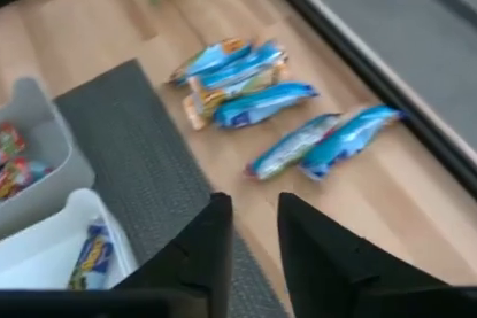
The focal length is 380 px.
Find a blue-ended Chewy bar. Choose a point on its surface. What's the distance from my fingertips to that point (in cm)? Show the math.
Where the fingertips would meet: pixel (262, 213), depth ≈ 10.9 cm
Blue-ended Chewy bar: pixel (247, 110), depth ≈ 44.3 cm
Ahead = object depth - fingertip depth = 44.3 - 10.9 = 33.4 cm
Right of the fingertips ≈ 1.5 cm
Down from the fingertips ≈ -6.4 cm
Straight-line distance = √(ahead² + right² + down²) = √(33.4² + 1.5² + (-6.4)²) = 34.0 cm
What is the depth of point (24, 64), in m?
0.54
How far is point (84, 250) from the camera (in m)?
0.38
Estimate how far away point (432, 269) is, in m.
0.36
